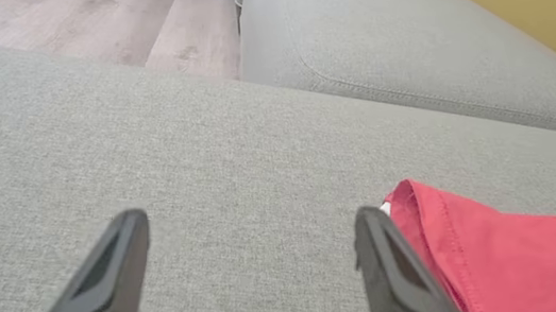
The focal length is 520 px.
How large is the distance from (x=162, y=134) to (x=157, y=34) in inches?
58.27

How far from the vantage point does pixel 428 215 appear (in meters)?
0.27

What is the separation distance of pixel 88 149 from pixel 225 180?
8.8 cm

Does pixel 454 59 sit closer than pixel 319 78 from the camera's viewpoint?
No

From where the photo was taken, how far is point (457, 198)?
281 mm

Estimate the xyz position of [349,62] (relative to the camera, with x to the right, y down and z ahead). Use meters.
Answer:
(0.093, -0.124, 0.700)

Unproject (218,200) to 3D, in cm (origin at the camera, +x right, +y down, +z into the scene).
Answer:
(-3.4, 2.5, 29.2)

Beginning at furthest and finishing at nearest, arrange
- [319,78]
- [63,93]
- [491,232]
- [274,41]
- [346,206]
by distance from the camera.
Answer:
[274,41], [319,78], [63,93], [346,206], [491,232]

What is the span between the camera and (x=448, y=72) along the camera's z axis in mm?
726

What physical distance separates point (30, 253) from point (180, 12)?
1.91m

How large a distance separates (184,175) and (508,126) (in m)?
0.35

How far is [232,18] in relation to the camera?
2.08m

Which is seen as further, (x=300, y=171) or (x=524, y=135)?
(x=524, y=135)

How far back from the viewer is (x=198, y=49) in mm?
1675

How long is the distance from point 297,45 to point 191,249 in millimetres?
562

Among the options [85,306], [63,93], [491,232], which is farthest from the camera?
[63,93]

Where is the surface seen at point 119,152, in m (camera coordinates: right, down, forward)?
(-0.098, -0.002, 0.315)

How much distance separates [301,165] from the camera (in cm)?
34.1

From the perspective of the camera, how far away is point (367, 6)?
91.5 centimetres

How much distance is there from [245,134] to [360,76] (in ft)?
1.14

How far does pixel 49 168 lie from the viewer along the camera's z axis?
288 mm

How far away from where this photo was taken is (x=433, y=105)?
69.0cm

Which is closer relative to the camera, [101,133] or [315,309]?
[315,309]
